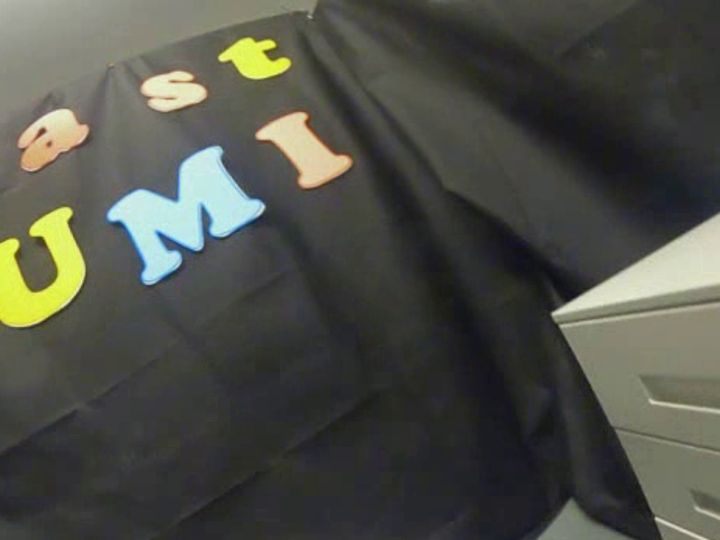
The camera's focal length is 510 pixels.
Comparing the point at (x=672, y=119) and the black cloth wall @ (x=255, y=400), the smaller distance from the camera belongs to the point at (x=672, y=119).
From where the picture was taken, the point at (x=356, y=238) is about 51 inches away.
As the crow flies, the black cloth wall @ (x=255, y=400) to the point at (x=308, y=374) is 5 inches.
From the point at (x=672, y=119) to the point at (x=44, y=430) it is 57 inches.
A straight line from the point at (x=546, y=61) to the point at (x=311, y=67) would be 34 inches long.
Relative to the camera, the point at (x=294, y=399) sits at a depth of 43 inches.
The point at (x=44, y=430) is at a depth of 38 inches.
